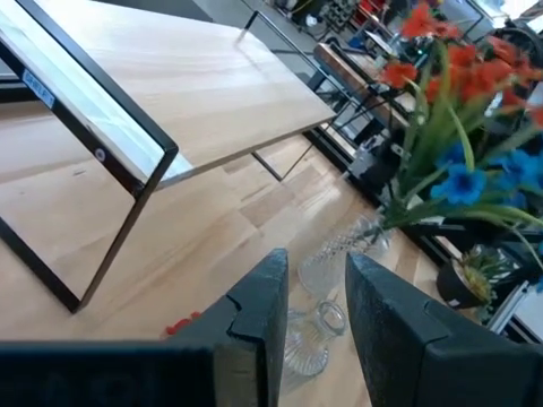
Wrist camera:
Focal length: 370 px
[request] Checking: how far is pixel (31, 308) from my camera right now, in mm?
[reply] 282
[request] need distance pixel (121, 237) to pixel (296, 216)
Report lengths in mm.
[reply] 364
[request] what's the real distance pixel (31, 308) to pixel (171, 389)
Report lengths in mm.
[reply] 305
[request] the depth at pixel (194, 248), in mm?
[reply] 415
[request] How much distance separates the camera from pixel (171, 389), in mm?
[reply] 37
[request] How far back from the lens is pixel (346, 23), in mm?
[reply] 3946
